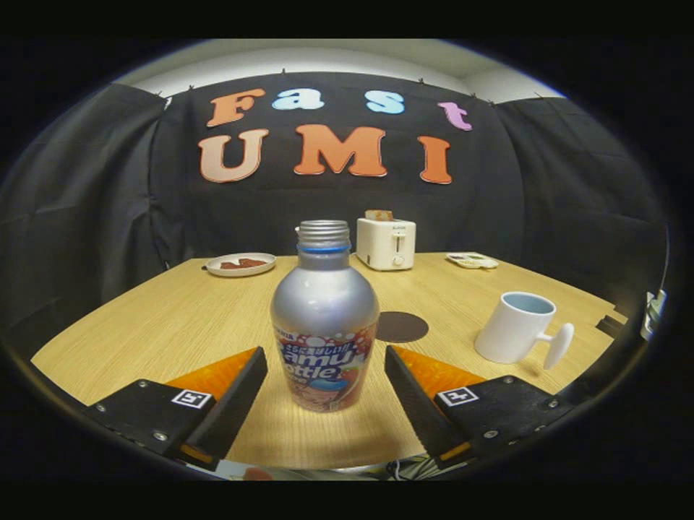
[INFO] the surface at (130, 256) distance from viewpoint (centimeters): 58.2
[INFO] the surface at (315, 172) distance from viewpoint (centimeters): 70.9
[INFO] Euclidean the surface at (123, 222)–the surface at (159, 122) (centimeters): 49.5
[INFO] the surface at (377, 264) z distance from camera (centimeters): 52.2
